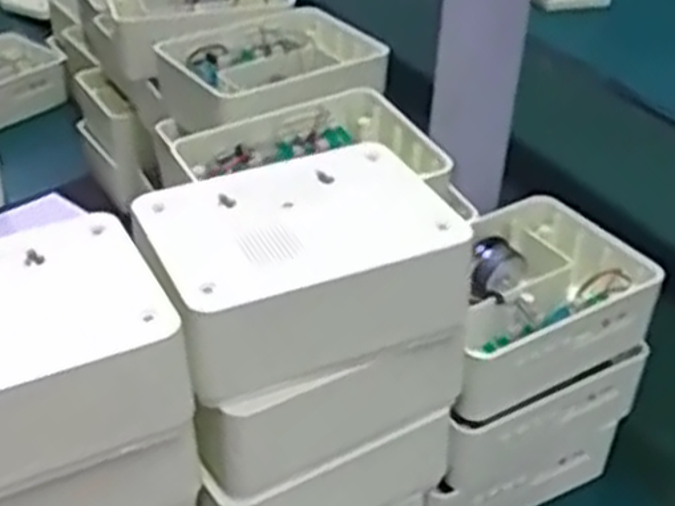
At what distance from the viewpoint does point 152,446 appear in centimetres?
41.9

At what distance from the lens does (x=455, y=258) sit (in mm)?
454

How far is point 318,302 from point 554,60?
0.73 meters

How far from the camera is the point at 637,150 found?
97.5cm

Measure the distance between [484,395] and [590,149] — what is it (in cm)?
47.3

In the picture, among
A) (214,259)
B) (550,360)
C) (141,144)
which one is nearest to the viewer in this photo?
(214,259)

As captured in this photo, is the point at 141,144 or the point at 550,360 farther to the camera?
the point at 141,144

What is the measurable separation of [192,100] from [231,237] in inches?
11.50

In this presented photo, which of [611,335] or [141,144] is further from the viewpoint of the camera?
[141,144]

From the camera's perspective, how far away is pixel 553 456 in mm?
590

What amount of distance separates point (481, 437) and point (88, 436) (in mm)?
234

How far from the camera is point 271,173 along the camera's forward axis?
0.50 m

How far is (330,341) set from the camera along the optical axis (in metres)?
0.44

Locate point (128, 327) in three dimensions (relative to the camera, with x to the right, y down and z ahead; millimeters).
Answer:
(-83, 30, 391)

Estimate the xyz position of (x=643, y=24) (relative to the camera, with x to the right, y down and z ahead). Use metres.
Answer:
(0.420, -0.313, 1.386)

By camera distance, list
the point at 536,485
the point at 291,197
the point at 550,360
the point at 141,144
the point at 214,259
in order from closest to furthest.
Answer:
the point at 214,259
the point at 291,197
the point at 550,360
the point at 536,485
the point at 141,144

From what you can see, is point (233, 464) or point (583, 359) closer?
point (233, 464)

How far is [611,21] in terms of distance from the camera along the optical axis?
134.1cm

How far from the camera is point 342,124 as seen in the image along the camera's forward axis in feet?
2.09

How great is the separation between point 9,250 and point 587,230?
349 millimetres

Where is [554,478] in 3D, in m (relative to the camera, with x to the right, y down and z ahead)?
(0.133, 0.138, 0.606)

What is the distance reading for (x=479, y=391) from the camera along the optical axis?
0.53 metres

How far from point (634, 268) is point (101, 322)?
0.33 metres
